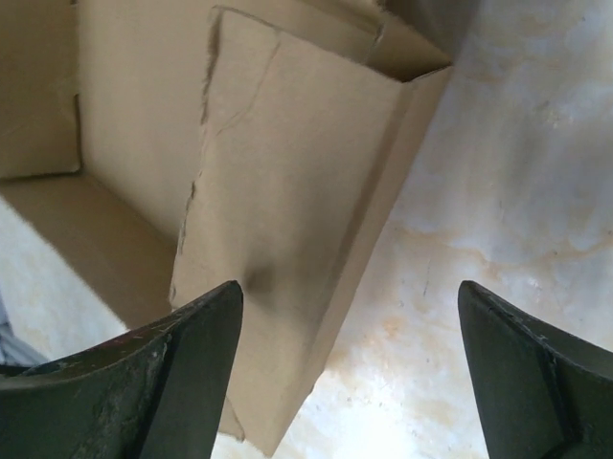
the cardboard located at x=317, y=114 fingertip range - 6.3 centimeters
